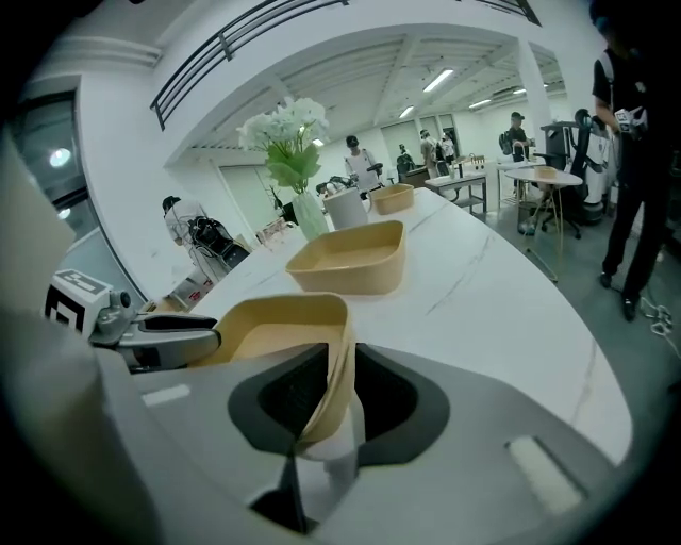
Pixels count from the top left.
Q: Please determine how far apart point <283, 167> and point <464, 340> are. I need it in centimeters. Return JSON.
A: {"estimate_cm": 31.0}
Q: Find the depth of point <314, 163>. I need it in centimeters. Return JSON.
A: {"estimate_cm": 24.7}
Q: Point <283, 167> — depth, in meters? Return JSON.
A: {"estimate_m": 0.227}
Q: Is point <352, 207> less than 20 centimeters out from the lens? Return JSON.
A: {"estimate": false}
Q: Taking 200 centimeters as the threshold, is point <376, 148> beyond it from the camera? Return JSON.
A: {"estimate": true}
